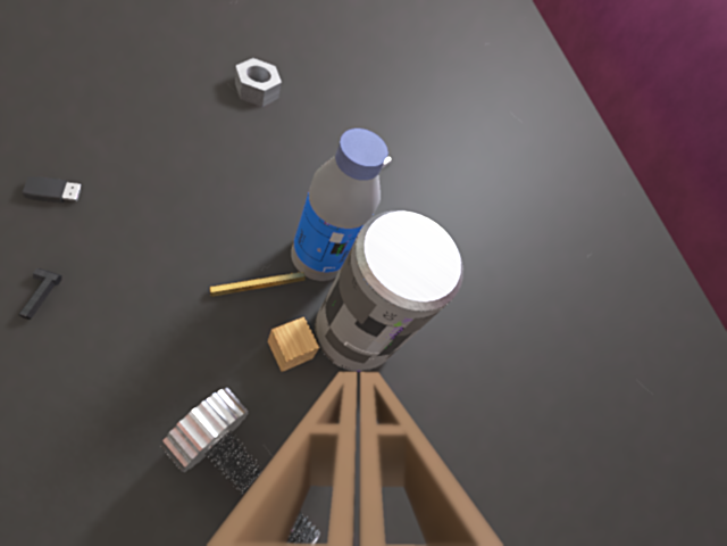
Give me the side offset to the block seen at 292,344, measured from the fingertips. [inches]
left 1.9 inches
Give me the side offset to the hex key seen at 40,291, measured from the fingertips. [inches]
left 8.3 inches
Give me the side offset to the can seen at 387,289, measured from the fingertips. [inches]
right 0.6 inches
